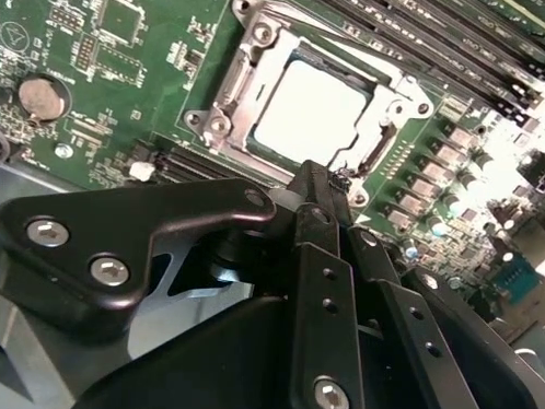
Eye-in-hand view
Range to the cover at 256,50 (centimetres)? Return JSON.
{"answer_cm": 18.9}
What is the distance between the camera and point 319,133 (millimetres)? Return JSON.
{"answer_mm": 203}
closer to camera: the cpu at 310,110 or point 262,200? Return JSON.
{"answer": "point 262,200"}
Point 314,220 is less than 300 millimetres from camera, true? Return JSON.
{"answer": true}
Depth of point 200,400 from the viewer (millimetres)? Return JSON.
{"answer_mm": 62}
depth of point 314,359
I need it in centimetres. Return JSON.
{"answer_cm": 6.7}
